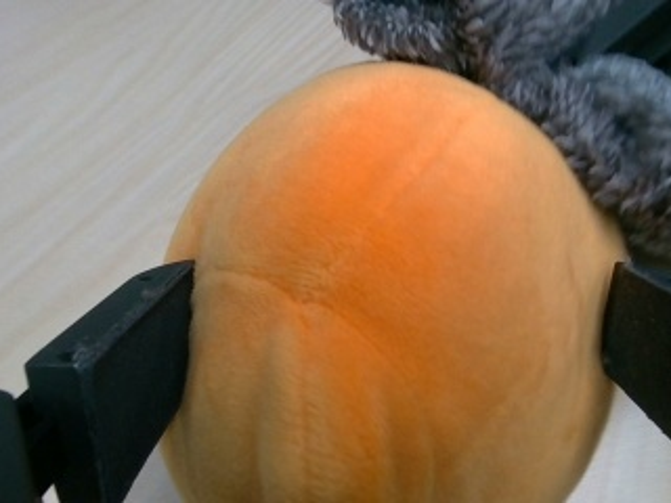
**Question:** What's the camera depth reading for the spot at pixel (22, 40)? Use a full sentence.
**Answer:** The spot at pixel (22, 40) appears at a camera distance of 32.3 centimetres.

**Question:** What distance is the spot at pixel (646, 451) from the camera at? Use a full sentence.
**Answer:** From the viewpoint of this photo, the spot at pixel (646, 451) is 14.6 centimetres away.

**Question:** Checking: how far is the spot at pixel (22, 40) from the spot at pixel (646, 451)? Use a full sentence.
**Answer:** The spot at pixel (646, 451) lies at a distance from the spot at pixel (22, 40) of about 42.2 centimetres.

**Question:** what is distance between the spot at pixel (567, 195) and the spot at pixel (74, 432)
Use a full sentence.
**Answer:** In the real scene, the spot at pixel (567, 195) and the spot at pixel (74, 432) are separated by 8.7 centimetres, point to point.

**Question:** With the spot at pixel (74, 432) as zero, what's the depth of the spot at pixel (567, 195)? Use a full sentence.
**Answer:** The camera's distance to the spot at pixel (567, 195) is greater than its distance to the spot at pixel (74, 432) by 2.3 centimetres.

